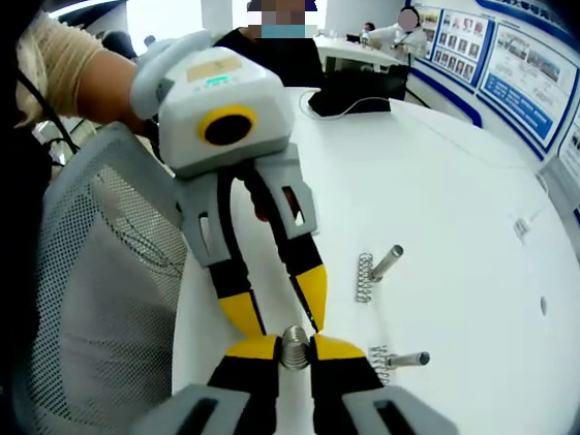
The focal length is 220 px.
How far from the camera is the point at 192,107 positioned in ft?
0.246

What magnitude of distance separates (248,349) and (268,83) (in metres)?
0.114

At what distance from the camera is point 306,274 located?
132mm

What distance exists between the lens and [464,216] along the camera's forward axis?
0.278 metres

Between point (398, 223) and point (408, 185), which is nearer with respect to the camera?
point (398, 223)

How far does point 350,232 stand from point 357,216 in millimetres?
28

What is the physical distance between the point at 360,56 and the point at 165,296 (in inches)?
83.06

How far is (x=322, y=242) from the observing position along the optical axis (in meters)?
0.244

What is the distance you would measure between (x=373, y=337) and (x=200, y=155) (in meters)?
0.209

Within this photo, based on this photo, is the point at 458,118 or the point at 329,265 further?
the point at 458,118

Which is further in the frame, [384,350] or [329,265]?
[329,265]

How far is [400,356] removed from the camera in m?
0.144

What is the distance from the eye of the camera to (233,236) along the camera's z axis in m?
0.139

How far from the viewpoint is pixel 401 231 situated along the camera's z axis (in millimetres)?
255

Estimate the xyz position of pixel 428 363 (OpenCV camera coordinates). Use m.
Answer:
(0.143, 0.148, 0.153)

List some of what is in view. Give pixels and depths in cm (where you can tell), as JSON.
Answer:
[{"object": "mesh chair", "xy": [107, 288]}, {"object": "steel spring", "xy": [294, 347], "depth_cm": 10.0}]

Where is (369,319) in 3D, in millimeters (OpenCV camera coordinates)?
(79, 101, 189)

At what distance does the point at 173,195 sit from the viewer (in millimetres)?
243
